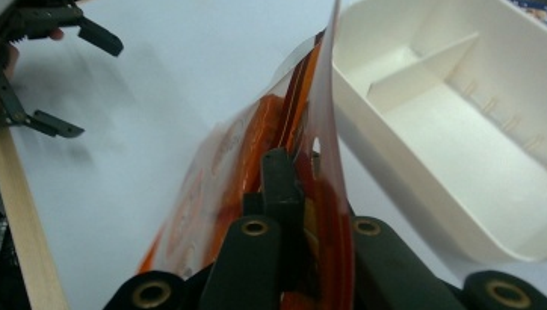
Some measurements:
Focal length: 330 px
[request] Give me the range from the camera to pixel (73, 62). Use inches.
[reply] Roughly 14.3 in.
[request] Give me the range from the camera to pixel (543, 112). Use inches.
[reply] Roughly 11.5 in.
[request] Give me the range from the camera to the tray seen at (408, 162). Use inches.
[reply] Roughly 10.6 in.
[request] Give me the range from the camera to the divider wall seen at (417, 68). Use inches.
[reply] Roughly 11.7 in.
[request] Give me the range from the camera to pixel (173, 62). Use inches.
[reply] Roughly 14.4 in.
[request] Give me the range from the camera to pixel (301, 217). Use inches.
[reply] Roughly 3.1 in.
